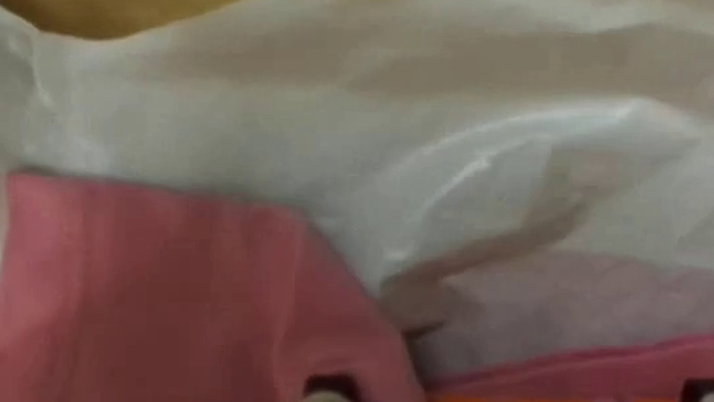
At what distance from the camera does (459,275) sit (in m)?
0.17

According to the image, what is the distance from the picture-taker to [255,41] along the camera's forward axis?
0.563ft

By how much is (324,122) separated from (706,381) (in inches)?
3.12

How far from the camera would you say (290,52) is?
0.562 ft

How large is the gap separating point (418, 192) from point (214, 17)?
0.05 m

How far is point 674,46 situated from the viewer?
16.2cm

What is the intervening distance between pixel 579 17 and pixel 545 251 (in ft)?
0.13

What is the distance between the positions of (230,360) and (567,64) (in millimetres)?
76

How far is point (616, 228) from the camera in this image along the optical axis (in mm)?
165

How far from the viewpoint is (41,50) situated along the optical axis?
0.570ft

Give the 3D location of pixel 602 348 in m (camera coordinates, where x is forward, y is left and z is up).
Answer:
(0.168, -0.043, -0.026)

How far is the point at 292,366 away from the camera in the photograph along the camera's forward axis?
0.16 meters

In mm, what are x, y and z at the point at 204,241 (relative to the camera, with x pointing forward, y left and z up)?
(170, 27, -7)

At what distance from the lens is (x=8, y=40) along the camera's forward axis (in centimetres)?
17.5

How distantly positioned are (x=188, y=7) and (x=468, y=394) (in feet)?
0.28

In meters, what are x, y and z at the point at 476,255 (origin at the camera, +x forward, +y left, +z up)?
(0.171, -0.021, -0.010)

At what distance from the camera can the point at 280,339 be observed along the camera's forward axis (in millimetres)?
165

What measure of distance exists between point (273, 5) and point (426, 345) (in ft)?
0.21
